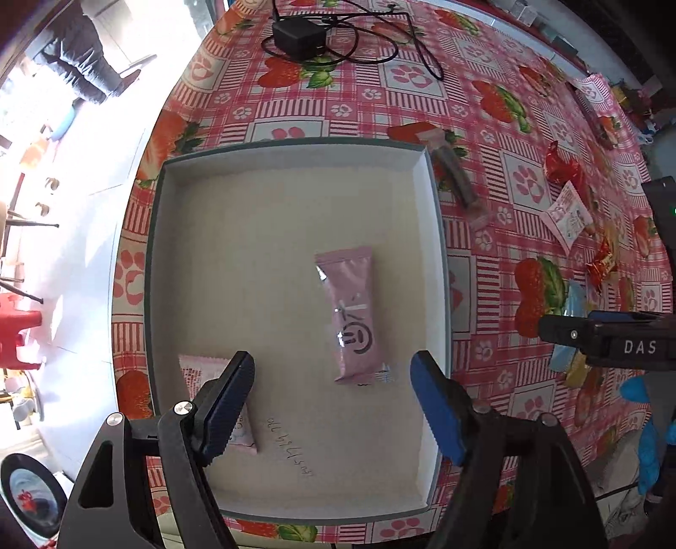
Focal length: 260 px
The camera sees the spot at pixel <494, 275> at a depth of 183 mm.
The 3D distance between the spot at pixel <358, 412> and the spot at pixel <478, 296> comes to 126 mm.
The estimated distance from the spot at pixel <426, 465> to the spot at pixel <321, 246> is 183 mm.
